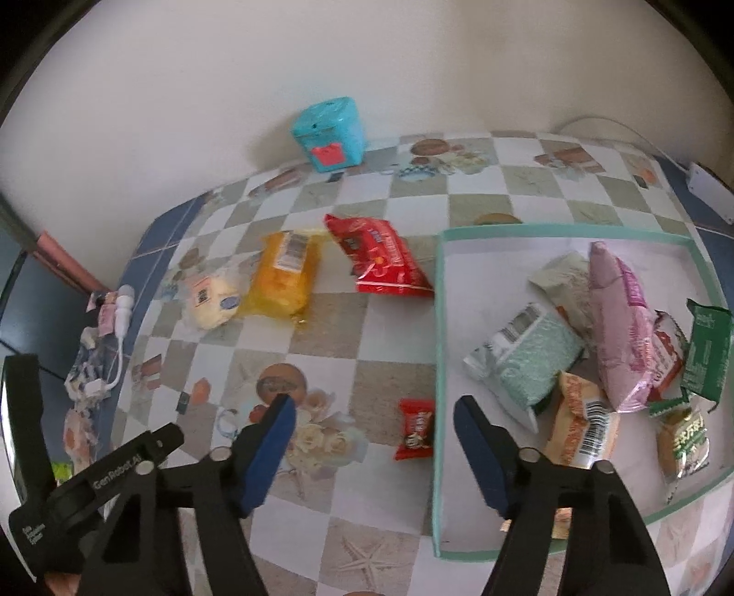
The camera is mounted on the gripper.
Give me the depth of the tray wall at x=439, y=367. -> That's 17.0 centimeters.
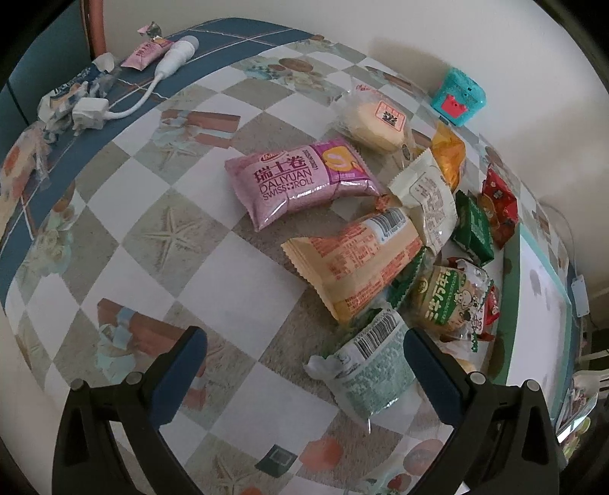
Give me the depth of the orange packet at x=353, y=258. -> That's 13.4 centimeters.
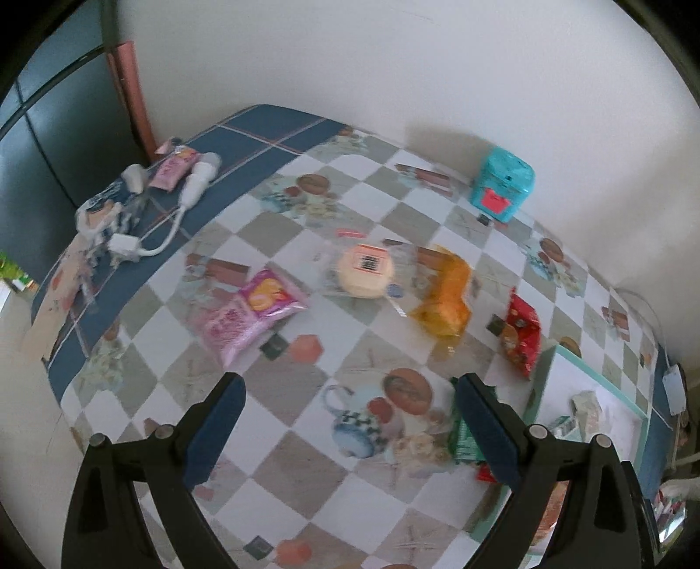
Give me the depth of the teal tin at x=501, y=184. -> That's 30.3 centimeters.
